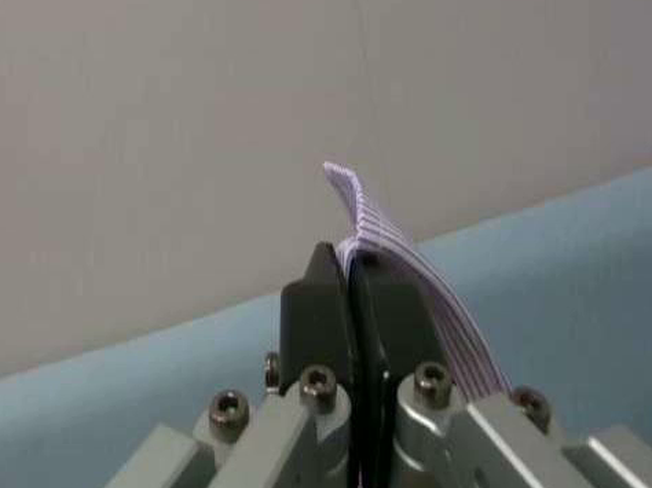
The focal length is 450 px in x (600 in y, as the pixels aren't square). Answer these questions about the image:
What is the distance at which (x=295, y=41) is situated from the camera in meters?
0.642

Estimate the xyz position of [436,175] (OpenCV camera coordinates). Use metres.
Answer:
(0.161, -0.075, 0.673)

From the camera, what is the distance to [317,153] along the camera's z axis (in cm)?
66.5

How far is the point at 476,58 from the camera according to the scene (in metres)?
0.649

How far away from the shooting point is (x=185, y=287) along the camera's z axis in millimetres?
691

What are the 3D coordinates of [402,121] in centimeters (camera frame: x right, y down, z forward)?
(10.9, -13.2, 66.1)

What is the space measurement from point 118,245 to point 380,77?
0.439 meters

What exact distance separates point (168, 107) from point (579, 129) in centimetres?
59.5

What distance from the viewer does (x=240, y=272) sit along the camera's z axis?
2.259 feet

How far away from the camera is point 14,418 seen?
0.586 m

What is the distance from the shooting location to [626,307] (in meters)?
0.546

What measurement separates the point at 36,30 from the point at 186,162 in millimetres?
255

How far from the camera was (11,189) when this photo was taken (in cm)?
66.4

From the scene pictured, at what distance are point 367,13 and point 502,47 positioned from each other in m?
0.191

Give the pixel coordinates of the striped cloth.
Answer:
(413, 274)
